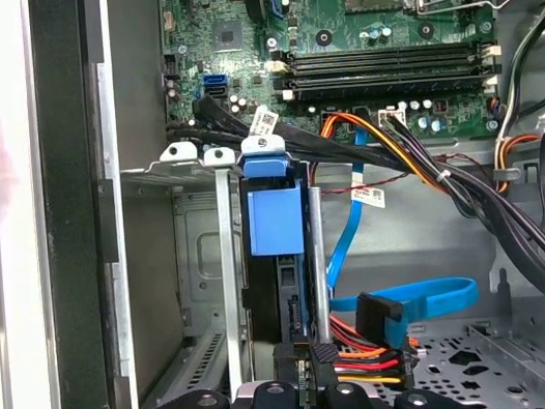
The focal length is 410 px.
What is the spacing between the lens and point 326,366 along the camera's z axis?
5.48 inches

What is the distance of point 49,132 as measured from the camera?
0.152 meters

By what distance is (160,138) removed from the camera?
28.0 cm

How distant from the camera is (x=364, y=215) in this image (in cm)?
32.4

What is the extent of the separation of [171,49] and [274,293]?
0.719 feet

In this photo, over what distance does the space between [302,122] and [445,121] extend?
0.106 m

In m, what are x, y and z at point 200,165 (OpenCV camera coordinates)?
(-0.030, -0.016, 0.171)

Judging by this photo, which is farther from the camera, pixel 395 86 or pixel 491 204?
pixel 395 86

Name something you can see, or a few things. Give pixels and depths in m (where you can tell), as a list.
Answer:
- blue latch (277,215): 0.166 m
- grey cage (222,263)
- disk (294,309): 0.172 m
- blue ribbon cable (424,298)

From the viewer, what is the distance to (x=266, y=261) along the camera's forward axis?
171 mm

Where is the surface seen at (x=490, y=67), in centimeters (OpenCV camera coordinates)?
(15.3, -9.6, 28.4)

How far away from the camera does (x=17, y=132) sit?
335 mm

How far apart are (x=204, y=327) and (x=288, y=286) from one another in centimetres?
17.5

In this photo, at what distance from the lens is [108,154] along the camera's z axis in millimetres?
158

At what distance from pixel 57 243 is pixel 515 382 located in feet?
0.821

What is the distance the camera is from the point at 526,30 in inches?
12.04

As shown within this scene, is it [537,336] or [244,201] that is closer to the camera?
[244,201]

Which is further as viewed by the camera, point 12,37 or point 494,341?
point 12,37
